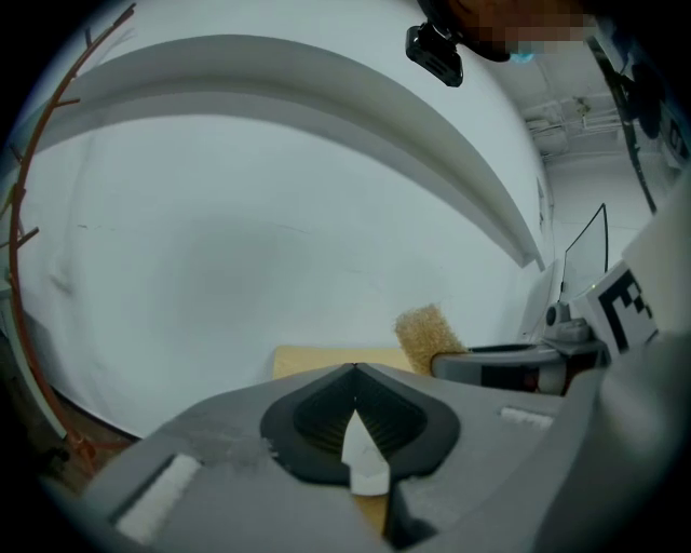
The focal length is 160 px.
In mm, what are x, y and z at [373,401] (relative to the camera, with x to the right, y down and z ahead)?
(15, 71, 81)

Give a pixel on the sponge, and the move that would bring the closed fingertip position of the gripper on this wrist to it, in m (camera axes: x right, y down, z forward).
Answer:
(427, 333), offset (0.071, 0.002, 0.039)

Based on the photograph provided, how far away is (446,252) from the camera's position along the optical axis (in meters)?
0.582

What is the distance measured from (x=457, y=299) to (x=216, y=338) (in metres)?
0.891

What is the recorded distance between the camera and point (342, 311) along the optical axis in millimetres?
455

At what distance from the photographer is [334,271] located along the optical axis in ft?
1.405

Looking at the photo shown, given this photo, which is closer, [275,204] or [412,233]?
[275,204]

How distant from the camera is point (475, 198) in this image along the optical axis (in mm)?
613

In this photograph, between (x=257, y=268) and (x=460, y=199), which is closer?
(x=257, y=268)

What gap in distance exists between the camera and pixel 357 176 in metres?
0.404

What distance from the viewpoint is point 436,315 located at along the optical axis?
15.0 cm

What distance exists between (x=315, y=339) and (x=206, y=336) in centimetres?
29.0

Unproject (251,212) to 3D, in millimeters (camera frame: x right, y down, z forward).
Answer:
(-221, -151, 326)

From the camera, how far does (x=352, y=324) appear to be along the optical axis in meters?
0.473

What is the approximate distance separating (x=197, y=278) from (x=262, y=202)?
236mm

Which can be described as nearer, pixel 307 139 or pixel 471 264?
pixel 307 139

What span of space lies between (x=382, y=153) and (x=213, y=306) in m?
0.623

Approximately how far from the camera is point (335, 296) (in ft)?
1.443

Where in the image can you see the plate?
[365, 455]
